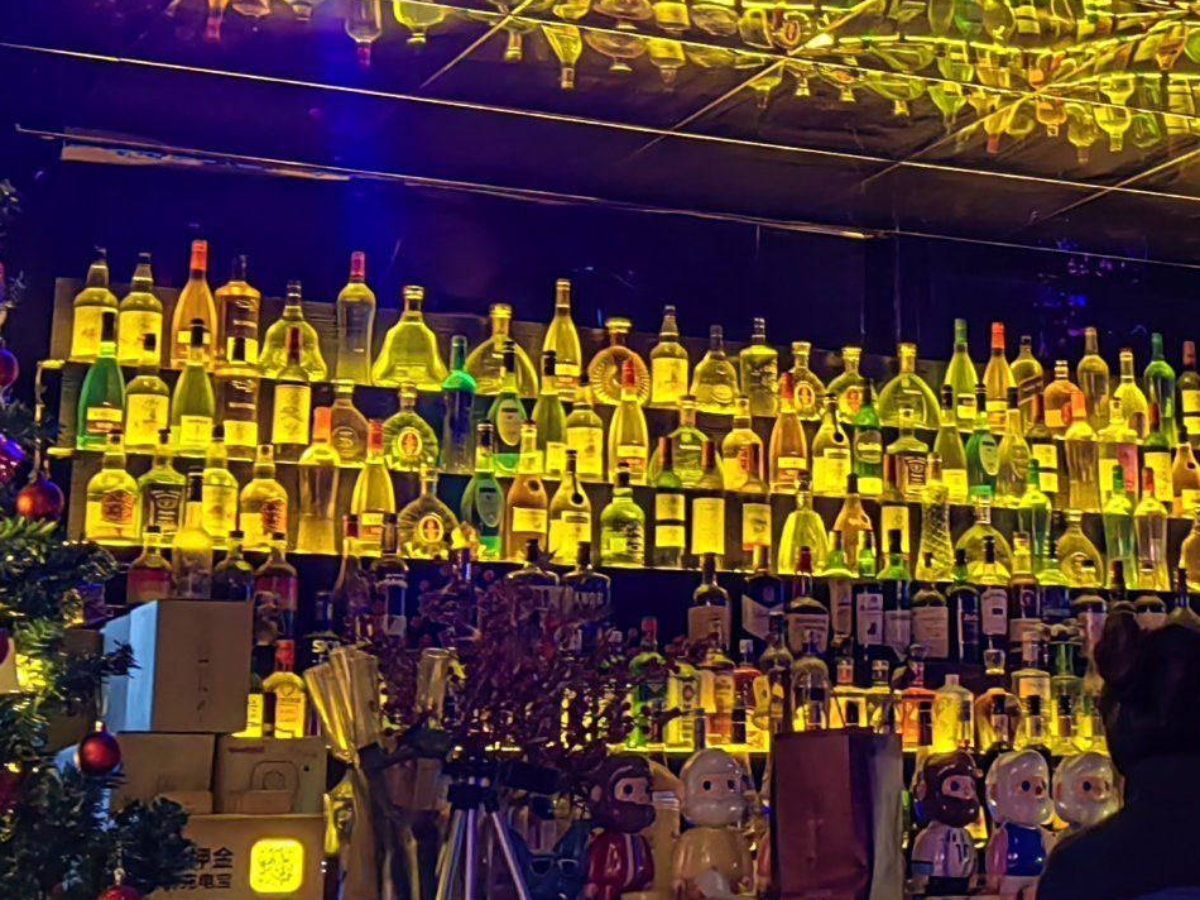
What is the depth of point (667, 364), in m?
6.45
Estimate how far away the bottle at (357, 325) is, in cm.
612.5
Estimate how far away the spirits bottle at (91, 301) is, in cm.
588.8
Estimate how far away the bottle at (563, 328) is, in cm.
632.2
